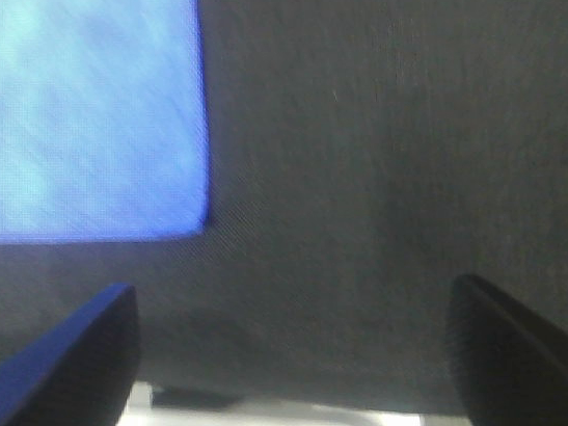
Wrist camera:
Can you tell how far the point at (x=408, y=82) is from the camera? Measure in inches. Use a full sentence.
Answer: The depth of the point at (x=408, y=82) is 9.7 inches.
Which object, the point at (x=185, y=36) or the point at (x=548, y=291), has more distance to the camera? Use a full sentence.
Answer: Between the point at (x=185, y=36) and the point at (x=548, y=291), the object deeper in the scene is the point at (x=185, y=36).
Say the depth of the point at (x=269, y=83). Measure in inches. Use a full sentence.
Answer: In this image, the depth of the point at (x=269, y=83) is roughly 10.6 inches.
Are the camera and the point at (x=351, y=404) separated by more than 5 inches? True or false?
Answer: True.
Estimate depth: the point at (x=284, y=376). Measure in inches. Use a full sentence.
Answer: The point at (x=284, y=376) is at a depth of 11.0 inches.
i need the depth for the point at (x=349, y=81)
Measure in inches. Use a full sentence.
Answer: The image puts the point at (x=349, y=81) at a depth of 10.1 inches.
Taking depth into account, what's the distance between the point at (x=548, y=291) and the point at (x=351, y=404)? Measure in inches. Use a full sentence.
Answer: The distance of the point at (x=548, y=291) from the point at (x=351, y=404) is about 4.3 inches.
